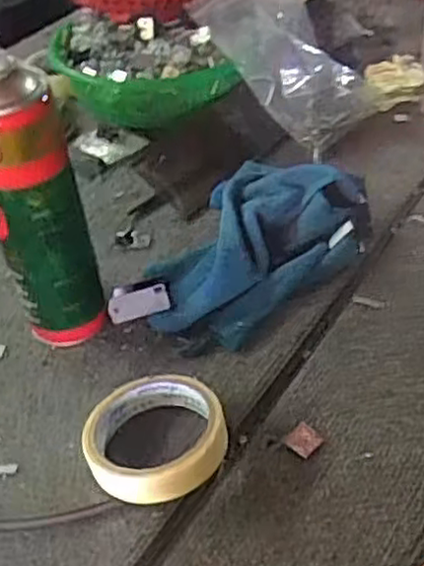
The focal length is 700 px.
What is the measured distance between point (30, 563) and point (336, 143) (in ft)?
1.641

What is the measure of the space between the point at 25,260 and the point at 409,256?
12.66 inches

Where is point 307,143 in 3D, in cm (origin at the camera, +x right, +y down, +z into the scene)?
(9.6, -13.9, 71.8)

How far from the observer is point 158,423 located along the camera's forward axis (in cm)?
49.7

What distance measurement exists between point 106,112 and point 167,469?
17.66 inches

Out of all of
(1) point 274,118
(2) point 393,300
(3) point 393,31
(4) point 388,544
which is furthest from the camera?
(3) point 393,31

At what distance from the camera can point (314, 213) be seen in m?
0.609

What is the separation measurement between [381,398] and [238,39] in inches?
16.65

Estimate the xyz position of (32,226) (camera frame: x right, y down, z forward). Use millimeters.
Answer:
(-122, -37, 487)

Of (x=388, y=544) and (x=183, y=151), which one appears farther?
(x=183, y=151)

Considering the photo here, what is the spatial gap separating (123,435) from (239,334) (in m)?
0.117

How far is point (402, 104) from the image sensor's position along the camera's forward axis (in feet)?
2.543

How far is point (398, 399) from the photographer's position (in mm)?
496

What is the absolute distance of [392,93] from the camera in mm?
779

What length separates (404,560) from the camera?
0.406 metres

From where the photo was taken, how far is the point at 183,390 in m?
0.485

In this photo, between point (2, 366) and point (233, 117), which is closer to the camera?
point (2, 366)

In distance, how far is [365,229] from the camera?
0.636 m

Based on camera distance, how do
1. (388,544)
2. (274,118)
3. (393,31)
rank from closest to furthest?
(388,544) → (274,118) → (393,31)

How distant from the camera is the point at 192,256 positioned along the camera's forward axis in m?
0.613

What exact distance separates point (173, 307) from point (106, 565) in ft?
0.680

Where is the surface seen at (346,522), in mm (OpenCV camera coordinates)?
(85, 150, 430)

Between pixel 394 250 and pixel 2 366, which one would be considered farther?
pixel 394 250
